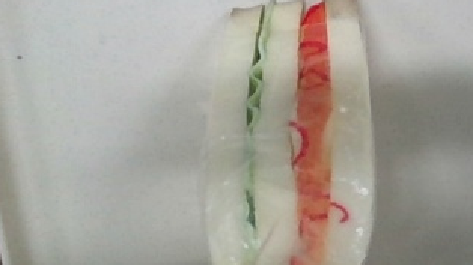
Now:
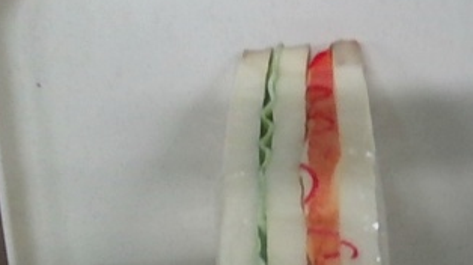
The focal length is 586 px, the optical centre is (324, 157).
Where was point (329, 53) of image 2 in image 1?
[322, 5]
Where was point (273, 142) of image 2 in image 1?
[261, 101]
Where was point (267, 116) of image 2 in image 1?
[256, 75]
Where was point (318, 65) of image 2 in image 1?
[311, 19]
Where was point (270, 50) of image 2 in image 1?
[261, 7]
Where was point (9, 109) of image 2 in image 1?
out of view
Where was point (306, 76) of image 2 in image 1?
[299, 31]
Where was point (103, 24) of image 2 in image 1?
out of view
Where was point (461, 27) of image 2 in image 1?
out of view
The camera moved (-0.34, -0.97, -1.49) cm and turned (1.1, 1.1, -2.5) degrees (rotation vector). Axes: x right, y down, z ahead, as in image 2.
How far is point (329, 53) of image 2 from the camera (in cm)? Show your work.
Same point in image 1: (322, 5)
Lens distortion: small
Without the rotation = (322, 5) rotated by (-1.1, -1.1, 2.5) degrees = (317, 17)
Disparity in y = 17 - 53 = -36 px
Pixels from centre = 17 - 157 = -140 px
Depth = (focal length * move down - pixels from centre * move ahead) / disparity = (586 * (-0.97) - (-140) * (-1.49)) / (-36) = (-568.42 - 208.6) / (-36) = -777.02 / (-36) = 21.6 cm
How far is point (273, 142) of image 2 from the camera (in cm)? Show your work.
Same point in image 1: (261, 101)
Lens distortion: small
Without the rotation = (261, 101) rotated by (-1.1, -1.1, 2.5) degrees = (252, 109)
Disparity in y = 109 - 142 = -33 px
Pixels from centre = 109 - 157 = -48 px
Depth = (focal length * move down - pixels from centre * move ahead) / disparity = (586 * (-0.97) - (-48) * (-1.49)) / (-33) = (-568.42 - 71.52) / (-33) = -639.94 / (-33) = 19.4 cm
